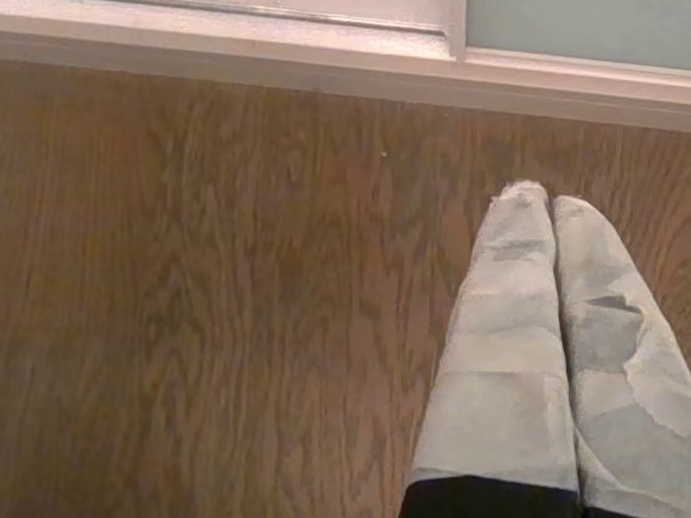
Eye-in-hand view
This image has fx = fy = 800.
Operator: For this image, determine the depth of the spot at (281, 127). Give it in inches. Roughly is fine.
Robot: ~27 in
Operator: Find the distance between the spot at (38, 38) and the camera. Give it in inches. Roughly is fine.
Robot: ~27 in
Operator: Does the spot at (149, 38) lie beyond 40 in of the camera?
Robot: no
